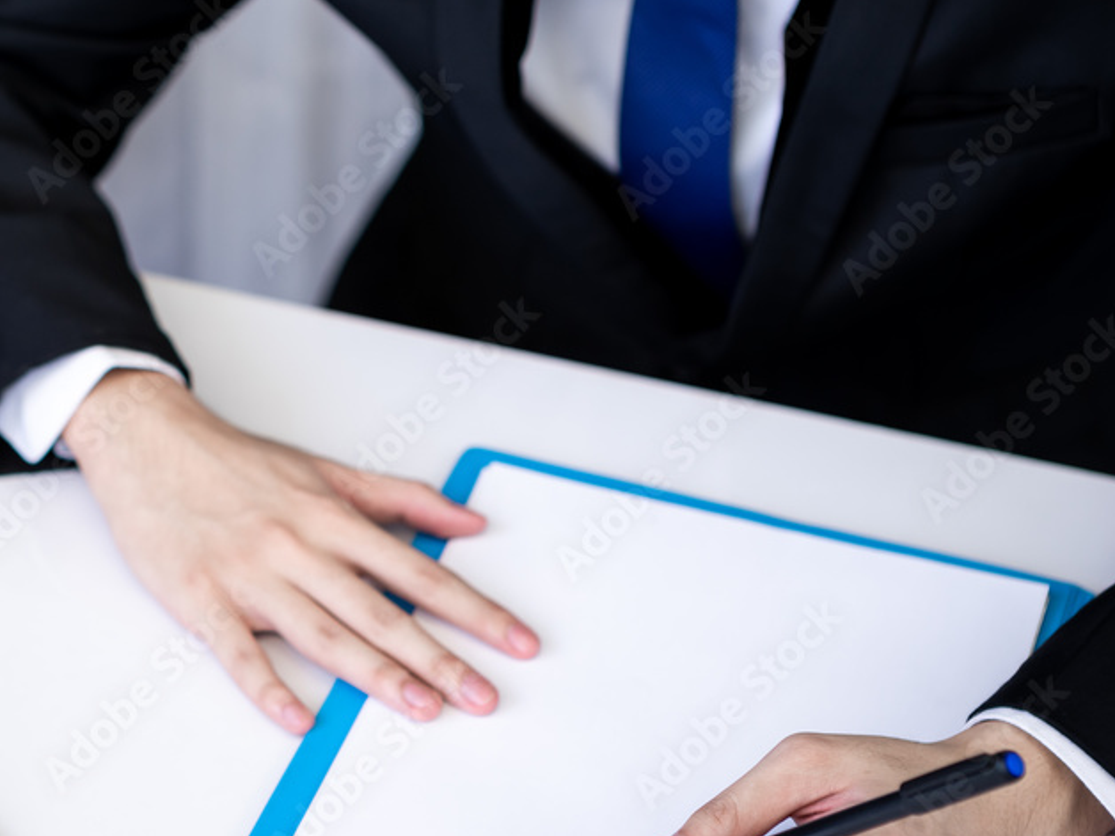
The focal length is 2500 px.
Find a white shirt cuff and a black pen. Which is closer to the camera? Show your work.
White shirt cuff: at (61, 396), depth ≈ 107.8 cm
Black pen: at (876, 812), depth ≈ 81.4 cm
Depths: 81.4 < 107.8
Closer: black pen
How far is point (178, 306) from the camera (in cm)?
117.7
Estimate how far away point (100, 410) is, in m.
1.08
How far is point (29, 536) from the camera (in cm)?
103.3
